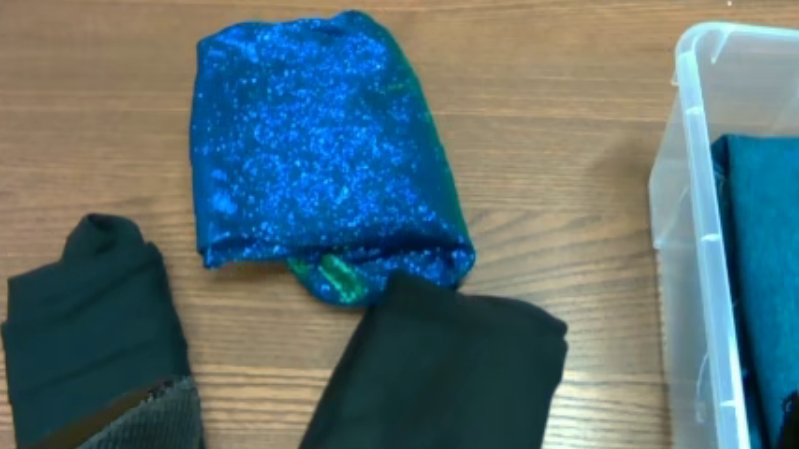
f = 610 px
What's the left-right separation from the fingertips to the black garment @ 92,328?
Options: left by 9.2 inches | right by 9.2 inches
Answer: left by 9.2 inches
What's the horizontal offset of the sparkly blue garment @ 324,188 from the tool tip in this view?
Options: right by 4.1 inches | left by 4.1 inches
Answer: left by 4.1 inches
Estimate the camera's range to the sparkly blue garment @ 324,188.
Options: 15.4 inches | 7.6 inches
Answer: 15.4 inches
